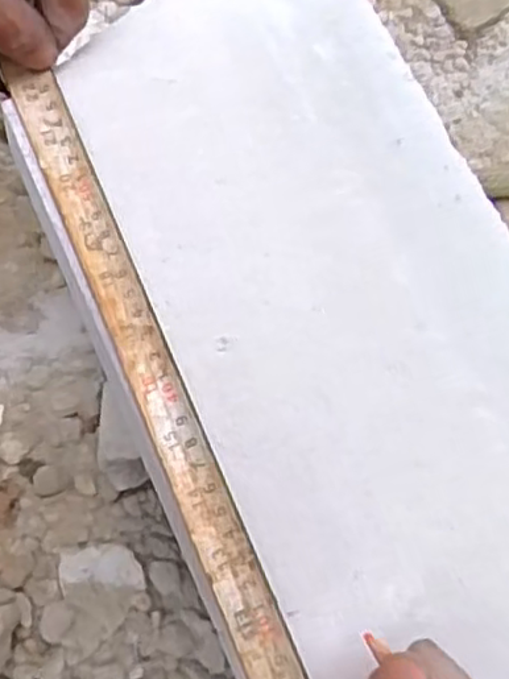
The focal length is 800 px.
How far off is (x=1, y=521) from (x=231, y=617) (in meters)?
0.196

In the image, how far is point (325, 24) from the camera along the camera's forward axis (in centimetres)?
40.0

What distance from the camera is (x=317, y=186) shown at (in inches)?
14.95

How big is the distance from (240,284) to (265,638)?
146 mm

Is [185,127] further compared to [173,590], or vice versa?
[173,590]

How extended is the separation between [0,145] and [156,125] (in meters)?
0.212

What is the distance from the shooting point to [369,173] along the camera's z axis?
1.272 feet

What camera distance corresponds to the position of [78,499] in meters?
0.470

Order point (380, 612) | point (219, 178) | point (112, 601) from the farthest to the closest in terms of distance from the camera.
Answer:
point (112, 601) > point (219, 178) > point (380, 612)

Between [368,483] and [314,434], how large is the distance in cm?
3.0

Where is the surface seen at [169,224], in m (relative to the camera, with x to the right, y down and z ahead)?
(-0.039, -0.053, 0.362)

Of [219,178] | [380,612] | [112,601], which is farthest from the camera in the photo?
[112,601]

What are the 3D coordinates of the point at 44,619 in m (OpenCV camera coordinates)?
(-0.118, 0.153, 0.457)

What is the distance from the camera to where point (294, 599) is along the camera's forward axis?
336 mm

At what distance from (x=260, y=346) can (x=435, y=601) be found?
0.126 m

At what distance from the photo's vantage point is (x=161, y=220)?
362mm

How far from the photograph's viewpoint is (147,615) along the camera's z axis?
1.513ft

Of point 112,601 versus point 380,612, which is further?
point 112,601

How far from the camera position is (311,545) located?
342 millimetres

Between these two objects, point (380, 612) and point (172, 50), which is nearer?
point (380, 612)

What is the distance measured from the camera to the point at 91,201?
0.360m

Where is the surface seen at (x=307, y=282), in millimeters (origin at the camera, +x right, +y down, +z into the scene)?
(24, -27, 366)

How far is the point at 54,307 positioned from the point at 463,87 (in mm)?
334
